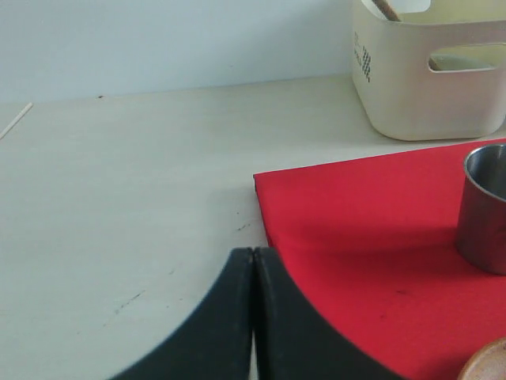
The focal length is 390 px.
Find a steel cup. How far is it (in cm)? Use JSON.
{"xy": [485, 207], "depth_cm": 27.3}
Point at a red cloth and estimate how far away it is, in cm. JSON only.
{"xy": [364, 238], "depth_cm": 33.9}
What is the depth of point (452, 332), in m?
0.264
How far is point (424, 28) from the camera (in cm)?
39.0
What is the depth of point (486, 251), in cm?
29.1
